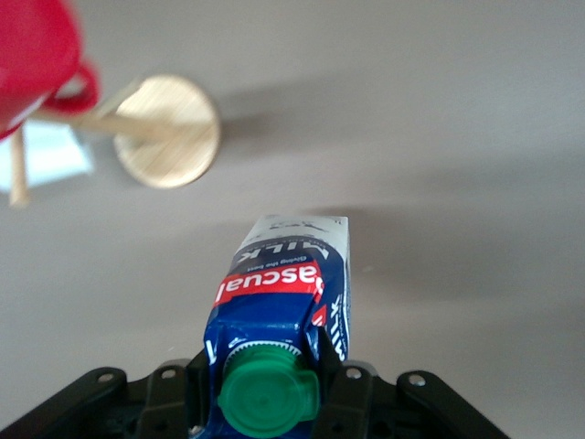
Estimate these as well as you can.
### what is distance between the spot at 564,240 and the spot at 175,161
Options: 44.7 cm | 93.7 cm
44.7 cm

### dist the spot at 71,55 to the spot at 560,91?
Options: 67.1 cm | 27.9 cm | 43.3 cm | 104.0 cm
43.3 cm

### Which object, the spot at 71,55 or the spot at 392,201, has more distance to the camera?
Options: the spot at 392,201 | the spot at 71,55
the spot at 392,201

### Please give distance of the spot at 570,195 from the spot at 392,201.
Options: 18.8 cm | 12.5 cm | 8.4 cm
18.8 cm

